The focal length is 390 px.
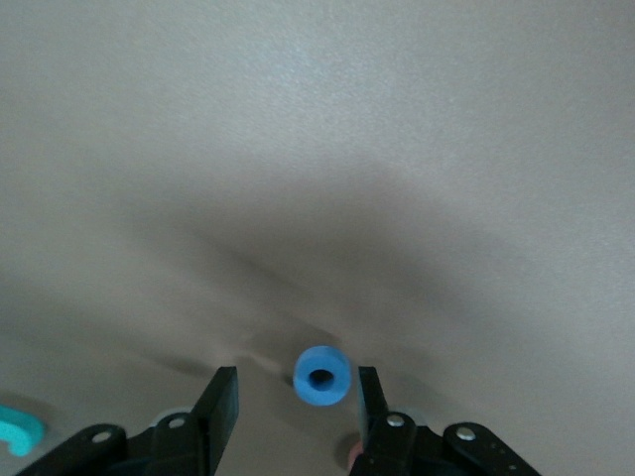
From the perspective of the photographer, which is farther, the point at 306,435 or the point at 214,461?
the point at 306,435

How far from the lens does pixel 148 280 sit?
0.16m

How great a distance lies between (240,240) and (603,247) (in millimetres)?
152

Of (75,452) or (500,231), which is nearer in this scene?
(75,452)

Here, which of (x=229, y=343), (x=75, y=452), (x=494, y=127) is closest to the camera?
(x=75, y=452)

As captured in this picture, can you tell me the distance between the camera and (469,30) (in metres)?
0.14

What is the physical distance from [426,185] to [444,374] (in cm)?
8.5

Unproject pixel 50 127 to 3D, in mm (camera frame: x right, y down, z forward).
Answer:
(-107, -45, 150)

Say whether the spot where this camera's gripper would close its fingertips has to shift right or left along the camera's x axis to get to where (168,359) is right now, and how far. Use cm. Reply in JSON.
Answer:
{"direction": "left", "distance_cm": 5.8}

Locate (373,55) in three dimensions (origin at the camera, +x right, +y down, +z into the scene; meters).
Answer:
(0.020, -0.070, 0.144)

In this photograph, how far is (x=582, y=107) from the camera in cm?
14.7

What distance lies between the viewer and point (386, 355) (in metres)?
0.17

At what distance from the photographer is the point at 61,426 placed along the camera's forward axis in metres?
0.18

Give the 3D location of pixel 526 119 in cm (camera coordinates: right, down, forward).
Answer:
(8.0, -4.8, 14.9)

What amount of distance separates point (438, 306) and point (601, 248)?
0.236 feet

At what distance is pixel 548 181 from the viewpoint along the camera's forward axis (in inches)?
6.05

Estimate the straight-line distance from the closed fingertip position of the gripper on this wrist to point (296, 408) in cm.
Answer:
1.9

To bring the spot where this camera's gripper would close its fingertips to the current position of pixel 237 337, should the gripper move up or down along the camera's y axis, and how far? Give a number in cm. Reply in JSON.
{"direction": "up", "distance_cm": 2.0}

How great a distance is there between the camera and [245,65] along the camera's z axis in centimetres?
14.5

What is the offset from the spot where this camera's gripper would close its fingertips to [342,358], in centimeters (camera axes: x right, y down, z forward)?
(2.0, -1.1, 0.5)

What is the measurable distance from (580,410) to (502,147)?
127mm

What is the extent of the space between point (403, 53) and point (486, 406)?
15.7 cm

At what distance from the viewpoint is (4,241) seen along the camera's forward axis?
0.16m

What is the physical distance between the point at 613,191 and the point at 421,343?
100mm

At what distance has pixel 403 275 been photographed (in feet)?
0.53

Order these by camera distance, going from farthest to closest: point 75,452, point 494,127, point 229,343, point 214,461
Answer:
point 229,343 > point 494,127 > point 214,461 > point 75,452

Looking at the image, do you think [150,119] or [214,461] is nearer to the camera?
[214,461]
